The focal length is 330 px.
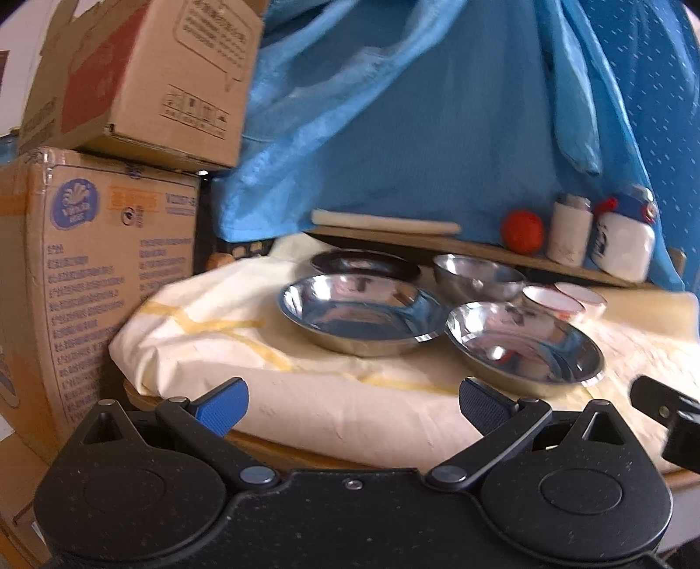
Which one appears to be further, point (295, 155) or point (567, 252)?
point (567, 252)

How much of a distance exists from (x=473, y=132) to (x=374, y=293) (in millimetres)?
329

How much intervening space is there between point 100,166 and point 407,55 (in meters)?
0.368

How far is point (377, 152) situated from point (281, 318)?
1.052 ft

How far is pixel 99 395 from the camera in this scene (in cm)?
20.5

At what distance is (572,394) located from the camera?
0.749 feet

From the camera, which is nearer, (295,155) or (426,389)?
(426,389)

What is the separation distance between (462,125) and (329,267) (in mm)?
314

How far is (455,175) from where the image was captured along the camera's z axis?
483 mm

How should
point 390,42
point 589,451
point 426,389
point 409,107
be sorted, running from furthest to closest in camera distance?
point 409,107, point 390,42, point 426,389, point 589,451

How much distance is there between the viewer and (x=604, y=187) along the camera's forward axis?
0.420 meters

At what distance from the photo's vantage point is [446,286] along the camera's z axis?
0.390 m

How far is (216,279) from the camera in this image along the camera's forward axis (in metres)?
0.312

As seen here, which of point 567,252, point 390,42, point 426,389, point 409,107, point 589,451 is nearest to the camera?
point 589,451

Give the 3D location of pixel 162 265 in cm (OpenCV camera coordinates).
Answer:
(-18.6, -3.7, 28.0)

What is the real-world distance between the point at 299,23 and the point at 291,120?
0.147 meters

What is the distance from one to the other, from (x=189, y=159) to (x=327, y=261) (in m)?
0.266

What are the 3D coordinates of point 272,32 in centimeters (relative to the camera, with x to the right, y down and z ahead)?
(-10.2, -34.6, 30.5)

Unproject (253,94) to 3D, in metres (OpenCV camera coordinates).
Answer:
(-0.115, -0.239, 0.310)

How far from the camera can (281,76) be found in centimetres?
32.4

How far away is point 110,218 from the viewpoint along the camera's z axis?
0.669 ft

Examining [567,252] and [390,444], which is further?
[567,252]

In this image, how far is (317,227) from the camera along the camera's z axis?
49.7 centimetres
